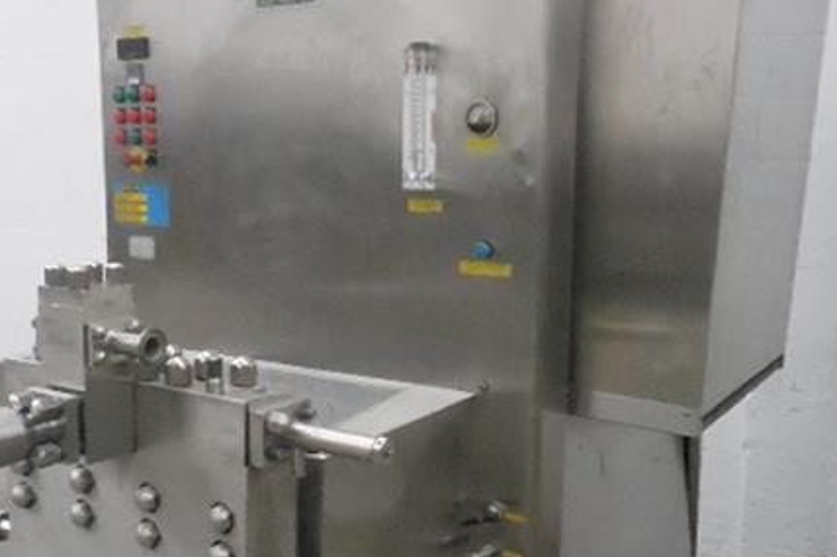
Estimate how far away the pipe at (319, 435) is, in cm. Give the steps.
Endpoints: (264, 422), (389, 454)
Physical size ≈ 16.3 cm
Size in the image = √((389 - 264)² + (454 - 422)²) = 129 px
Focal length ≈ 940 px
Depth = focal length · physical size / size in the image = 940 · 16.3 / 129 = 118.8 cm
